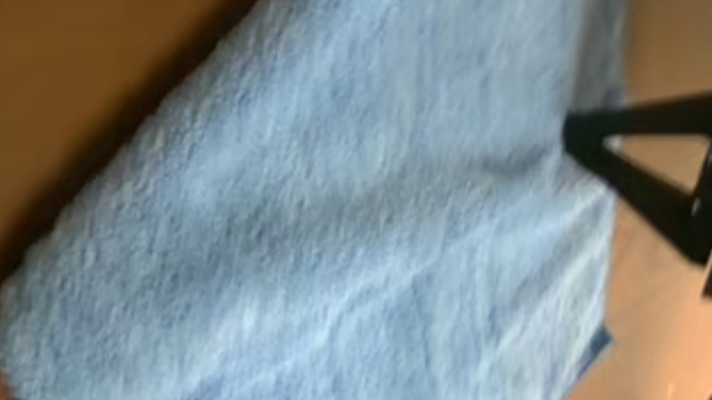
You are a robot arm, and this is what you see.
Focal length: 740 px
does the surface at (540, 257) sit further than 40 centimeters away from the lens
Return a boolean.
Answer: false
What's the distance to the surface at (694, 312) from the camera position?
Answer: 63.6 centimeters
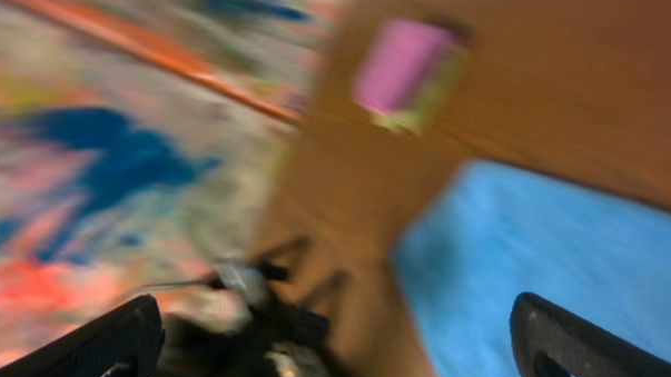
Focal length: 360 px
does the surface at (513, 65) sit further than 30 centimeters away from the lens
Return a boolean.
Answer: true
What's the distance to the surface at (21, 179) from the camera position?
Answer: 94.2 centimeters
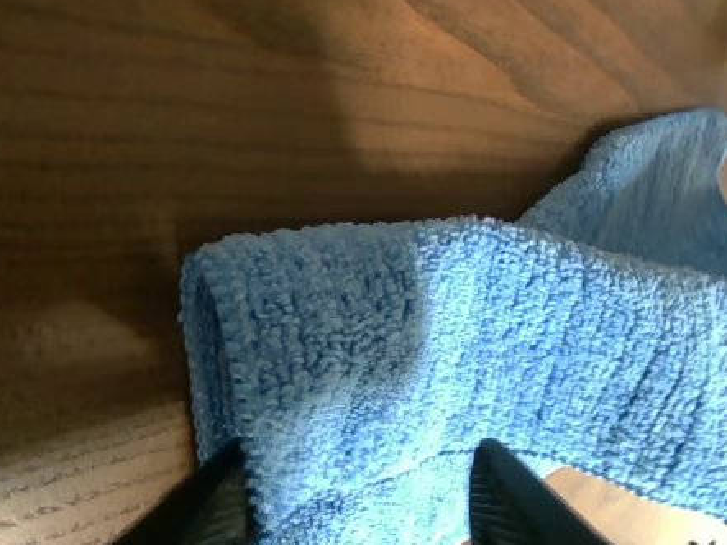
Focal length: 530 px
does the surface at (389, 196) sit further than 20 centimeters away from the lens
Return a boolean.
Answer: false
What's the distance to the surface at (0, 544) from the camera position?
Answer: 8.8 centimeters
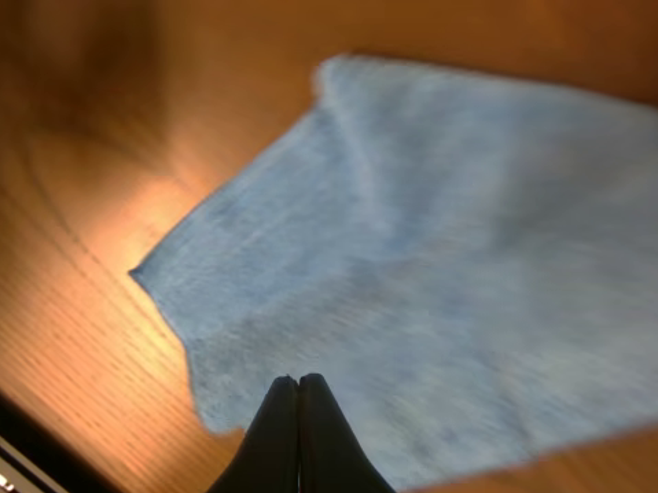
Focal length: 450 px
does the surface at (232, 154) sit further than 30 centimeters away from the lens
Return a boolean.
Answer: false
What's the distance to the surface at (293, 290) from the camera position?
Answer: 26.7 centimeters
